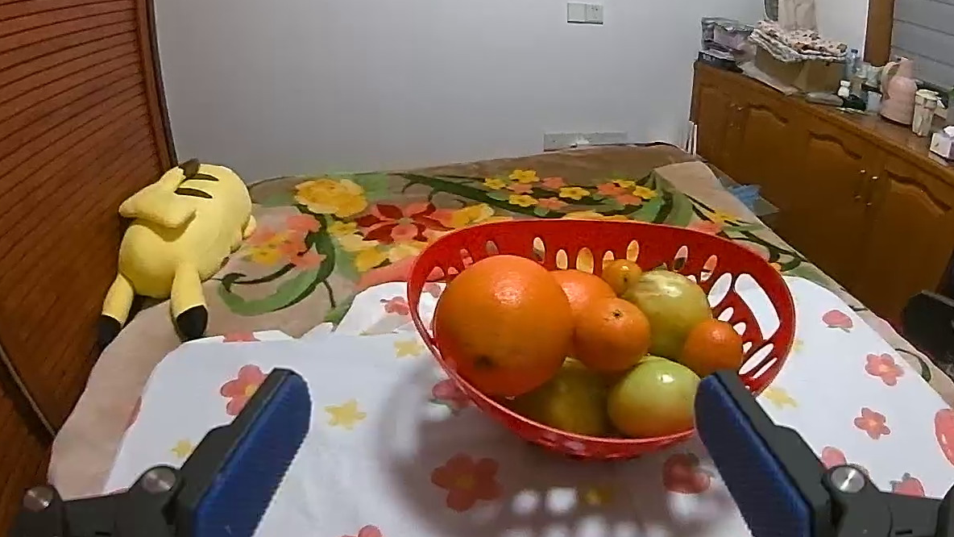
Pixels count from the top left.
**Question:** I'd like to know which is nearer the camera: the wooden sideboard @ (881,214) or the red basket.
(A) the wooden sideboard
(B) the red basket
**Answer:** B

**Question:** I'd like to know which is nearer the camera: the big orange @ (501,323) or the yellow plush toy.
(A) the yellow plush toy
(B) the big orange
**Answer:** B

**Question:** Does the big orange @ (501,323) measure wider than 20 centimeters across?
(A) No
(B) Yes
**Answer:** A

